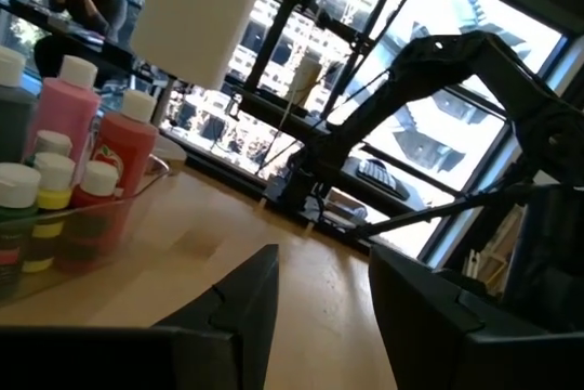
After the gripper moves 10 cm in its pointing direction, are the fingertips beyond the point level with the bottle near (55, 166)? No.
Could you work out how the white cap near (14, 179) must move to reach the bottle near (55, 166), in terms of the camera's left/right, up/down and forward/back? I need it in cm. 0.2 cm to the right; 1.2 cm up; 3.8 cm forward.
